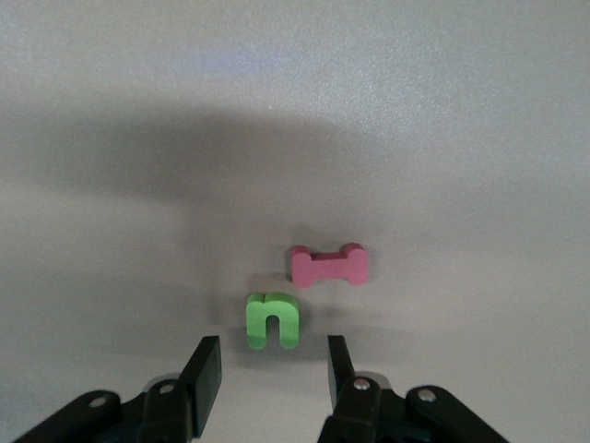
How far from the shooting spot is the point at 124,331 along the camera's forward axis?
161 millimetres

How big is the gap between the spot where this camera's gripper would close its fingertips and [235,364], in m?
0.02

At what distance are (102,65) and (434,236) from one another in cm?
14.7

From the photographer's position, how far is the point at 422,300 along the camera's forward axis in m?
0.16

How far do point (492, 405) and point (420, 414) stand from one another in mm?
109

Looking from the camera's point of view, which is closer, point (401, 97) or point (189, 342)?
point (401, 97)

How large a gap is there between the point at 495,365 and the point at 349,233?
100 millimetres

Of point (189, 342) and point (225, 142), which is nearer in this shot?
point (225, 142)

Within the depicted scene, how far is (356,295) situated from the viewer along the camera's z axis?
0.16 m

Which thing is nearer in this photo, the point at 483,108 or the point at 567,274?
the point at 483,108

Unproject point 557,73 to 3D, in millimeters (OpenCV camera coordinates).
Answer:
(100, -58, 136)

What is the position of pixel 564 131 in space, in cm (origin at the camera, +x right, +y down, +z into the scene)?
(10.8, -3.7, 14.2)

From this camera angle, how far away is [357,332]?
0.540 feet

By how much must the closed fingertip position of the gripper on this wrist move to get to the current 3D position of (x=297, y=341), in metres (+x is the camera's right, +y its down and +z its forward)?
(0.011, -0.007, -0.007)

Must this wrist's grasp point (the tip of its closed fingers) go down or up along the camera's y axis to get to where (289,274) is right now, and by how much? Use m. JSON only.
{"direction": "up", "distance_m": 0.037}

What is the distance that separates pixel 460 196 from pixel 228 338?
0.12 metres

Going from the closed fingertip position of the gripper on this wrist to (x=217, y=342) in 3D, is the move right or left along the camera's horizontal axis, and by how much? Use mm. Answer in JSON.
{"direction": "left", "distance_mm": 23}

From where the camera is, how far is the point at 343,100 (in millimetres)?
137

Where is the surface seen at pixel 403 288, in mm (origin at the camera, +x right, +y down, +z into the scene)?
(47, 29, 159)

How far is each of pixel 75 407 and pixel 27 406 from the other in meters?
0.10

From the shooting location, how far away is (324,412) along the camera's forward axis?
176 mm

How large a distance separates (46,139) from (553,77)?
19.8 cm

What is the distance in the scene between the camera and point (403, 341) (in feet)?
0.55

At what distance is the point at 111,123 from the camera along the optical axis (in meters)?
0.14

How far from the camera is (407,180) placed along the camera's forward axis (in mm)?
146
